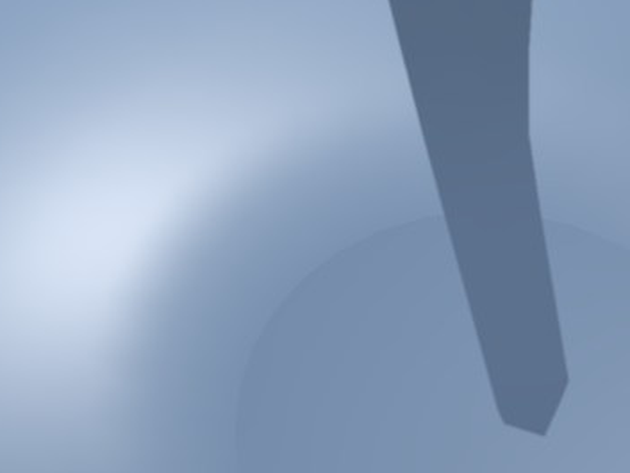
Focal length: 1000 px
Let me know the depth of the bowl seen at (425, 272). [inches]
5.4 inches.

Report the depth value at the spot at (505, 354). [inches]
5.4 inches.

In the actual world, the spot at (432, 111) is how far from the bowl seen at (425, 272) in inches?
0.9 inches.

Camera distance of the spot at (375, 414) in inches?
5.7 inches.

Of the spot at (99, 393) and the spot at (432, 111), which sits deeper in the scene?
The spot at (99, 393).

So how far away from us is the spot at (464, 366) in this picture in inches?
5.5 inches.

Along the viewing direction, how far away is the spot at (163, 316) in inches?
5.7 inches.

